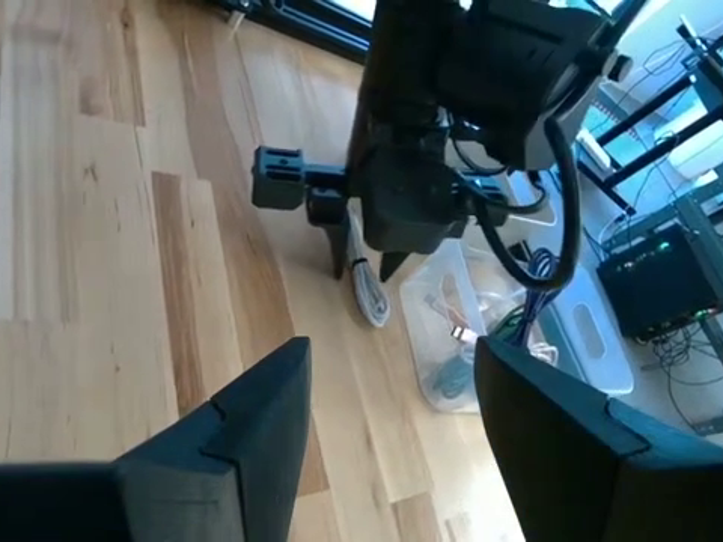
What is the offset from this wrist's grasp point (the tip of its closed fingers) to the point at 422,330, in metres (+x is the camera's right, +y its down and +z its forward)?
(0.041, 0.030, 0.290)

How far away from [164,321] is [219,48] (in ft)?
0.926

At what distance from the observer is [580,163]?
332.9 centimetres

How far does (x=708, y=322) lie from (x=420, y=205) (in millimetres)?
2958

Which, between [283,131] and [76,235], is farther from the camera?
[283,131]

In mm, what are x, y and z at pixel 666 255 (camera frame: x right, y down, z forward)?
(1632, -85, 2619)

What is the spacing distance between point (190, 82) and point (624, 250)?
9.670 feet

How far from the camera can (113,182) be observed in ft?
1.039

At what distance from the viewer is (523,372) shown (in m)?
0.085

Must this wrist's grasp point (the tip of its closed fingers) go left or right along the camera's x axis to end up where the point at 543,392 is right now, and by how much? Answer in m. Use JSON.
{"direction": "right", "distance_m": 0.019}

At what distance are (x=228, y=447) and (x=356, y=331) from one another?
0.323 metres

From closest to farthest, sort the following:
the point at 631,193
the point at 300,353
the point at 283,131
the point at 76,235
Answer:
the point at 300,353 → the point at 76,235 → the point at 283,131 → the point at 631,193

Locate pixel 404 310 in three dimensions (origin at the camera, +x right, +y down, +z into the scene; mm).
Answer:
(37, 34, 423)

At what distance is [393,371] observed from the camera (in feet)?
1.267

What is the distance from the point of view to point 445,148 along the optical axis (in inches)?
13.21

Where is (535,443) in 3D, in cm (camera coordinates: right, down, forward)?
(2.8, 2.8, 7.8)

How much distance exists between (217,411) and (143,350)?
23.4cm

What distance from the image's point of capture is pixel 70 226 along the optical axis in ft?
0.938

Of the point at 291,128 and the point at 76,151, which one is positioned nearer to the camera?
the point at 76,151

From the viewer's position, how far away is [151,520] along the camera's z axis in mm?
39

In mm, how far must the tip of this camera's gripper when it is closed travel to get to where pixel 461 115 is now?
196

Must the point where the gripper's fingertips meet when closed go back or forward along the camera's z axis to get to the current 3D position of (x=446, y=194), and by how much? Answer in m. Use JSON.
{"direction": "forward", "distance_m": 0.189}

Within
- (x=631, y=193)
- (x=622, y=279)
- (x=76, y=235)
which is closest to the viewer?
(x=76, y=235)

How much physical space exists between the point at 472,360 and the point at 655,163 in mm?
3638

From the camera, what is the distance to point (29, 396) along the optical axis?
9.20 inches

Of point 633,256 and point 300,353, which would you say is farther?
point 633,256

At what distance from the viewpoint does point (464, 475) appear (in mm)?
378
